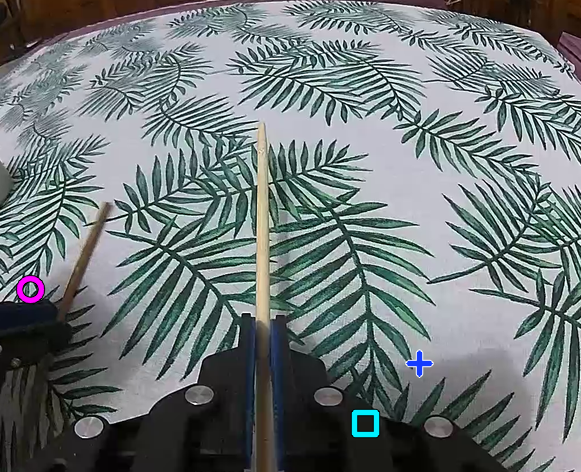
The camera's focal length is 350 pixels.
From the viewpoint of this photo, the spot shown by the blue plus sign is 13.7 cm away.
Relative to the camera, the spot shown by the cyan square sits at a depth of 7.0 cm.
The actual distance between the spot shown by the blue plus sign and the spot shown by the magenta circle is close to 22.3 cm.
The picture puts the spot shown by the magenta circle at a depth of 17.8 cm.
